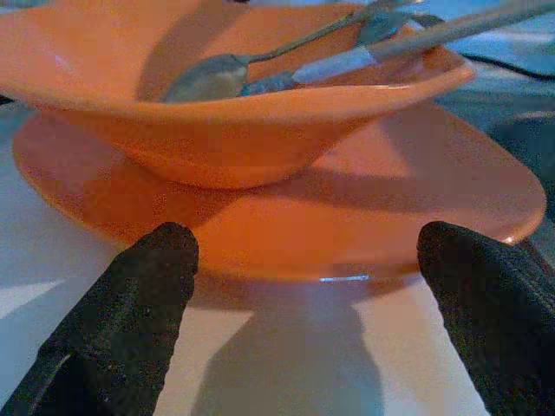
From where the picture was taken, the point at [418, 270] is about 0.114 meters away.
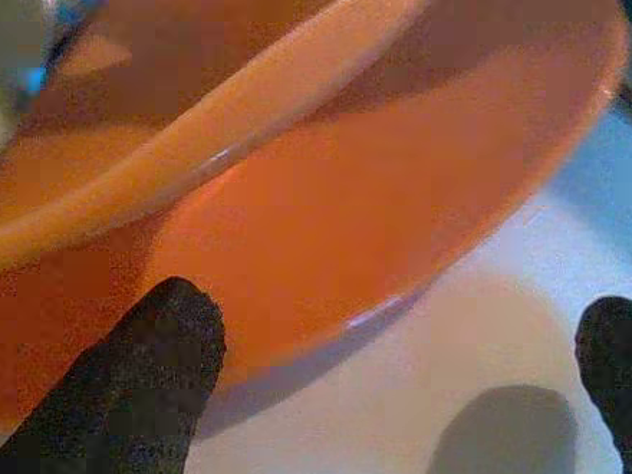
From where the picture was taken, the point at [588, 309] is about 0.096 meters away.
